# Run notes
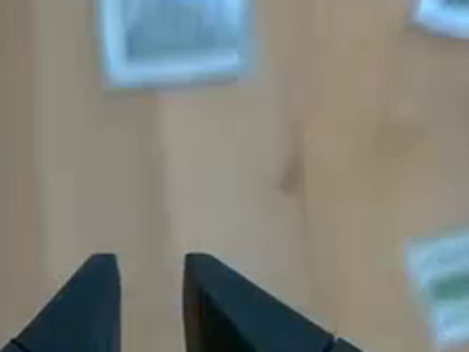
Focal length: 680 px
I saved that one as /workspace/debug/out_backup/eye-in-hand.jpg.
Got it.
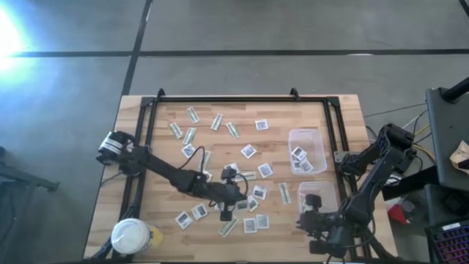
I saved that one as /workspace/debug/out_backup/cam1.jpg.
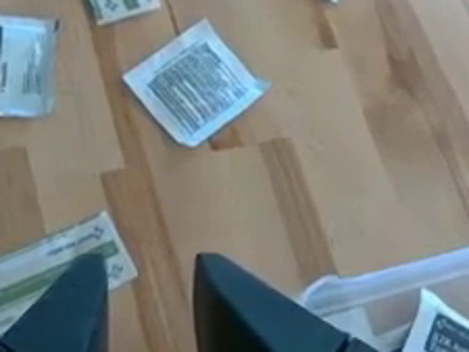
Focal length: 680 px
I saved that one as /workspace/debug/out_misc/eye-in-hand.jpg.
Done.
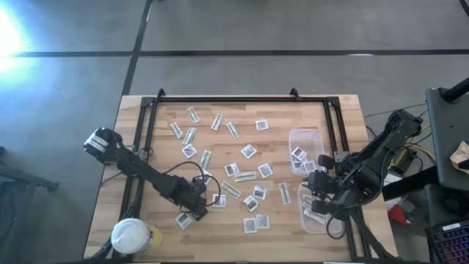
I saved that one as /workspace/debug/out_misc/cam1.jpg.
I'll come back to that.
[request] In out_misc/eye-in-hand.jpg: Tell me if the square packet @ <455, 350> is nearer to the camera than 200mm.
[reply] no
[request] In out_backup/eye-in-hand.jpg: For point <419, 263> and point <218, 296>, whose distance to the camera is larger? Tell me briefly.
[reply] I think point <419, 263>.
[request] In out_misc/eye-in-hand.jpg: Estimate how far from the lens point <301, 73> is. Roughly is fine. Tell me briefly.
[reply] Depth: 365mm.
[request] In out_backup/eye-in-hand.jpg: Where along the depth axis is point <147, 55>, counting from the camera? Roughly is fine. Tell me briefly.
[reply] Around 245mm.
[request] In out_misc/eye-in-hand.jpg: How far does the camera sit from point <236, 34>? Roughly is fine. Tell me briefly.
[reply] About 359mm.
